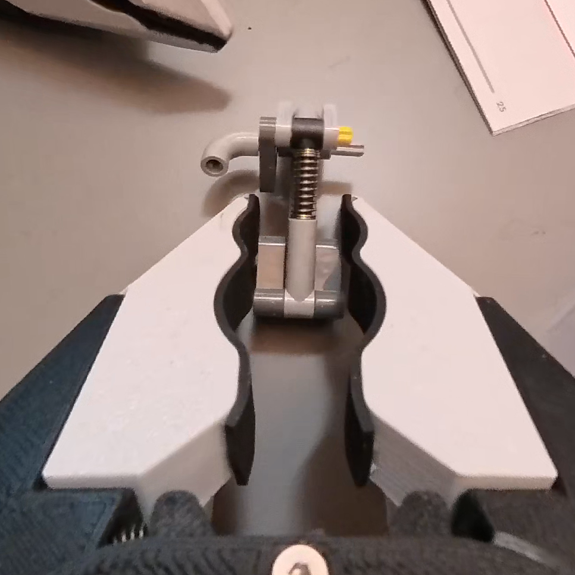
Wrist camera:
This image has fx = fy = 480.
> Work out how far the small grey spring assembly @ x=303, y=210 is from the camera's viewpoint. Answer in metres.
Approx. 0.122 m
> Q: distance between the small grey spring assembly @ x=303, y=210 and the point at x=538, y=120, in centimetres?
Approx. 10.4 cm
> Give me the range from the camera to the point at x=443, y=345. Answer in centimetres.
Approx. 8.3 cm
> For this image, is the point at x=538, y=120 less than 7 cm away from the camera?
No
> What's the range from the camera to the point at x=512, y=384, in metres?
Approx. 0.076 m
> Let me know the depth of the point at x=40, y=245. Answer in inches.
Approx. 6.0 in
